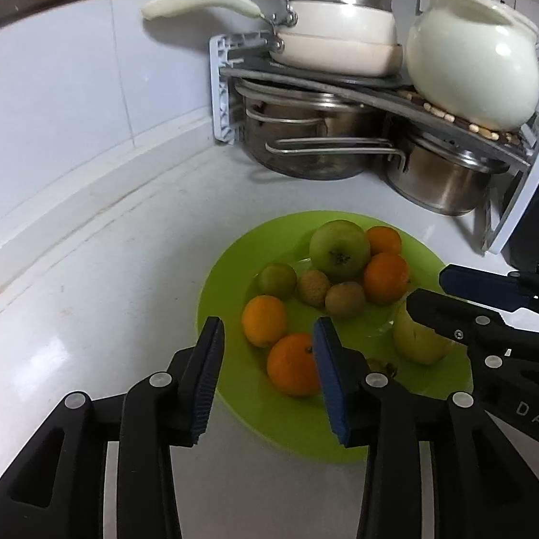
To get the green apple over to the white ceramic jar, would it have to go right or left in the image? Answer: right
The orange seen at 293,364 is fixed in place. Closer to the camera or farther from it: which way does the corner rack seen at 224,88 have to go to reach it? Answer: closer
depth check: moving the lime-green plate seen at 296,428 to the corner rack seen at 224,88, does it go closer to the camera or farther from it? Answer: farther
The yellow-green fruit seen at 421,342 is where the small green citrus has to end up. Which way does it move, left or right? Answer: right
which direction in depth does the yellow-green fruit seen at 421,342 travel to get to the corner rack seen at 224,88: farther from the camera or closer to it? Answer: farther
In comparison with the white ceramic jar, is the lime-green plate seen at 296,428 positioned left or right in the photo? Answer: left
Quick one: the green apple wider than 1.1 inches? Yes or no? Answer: yes
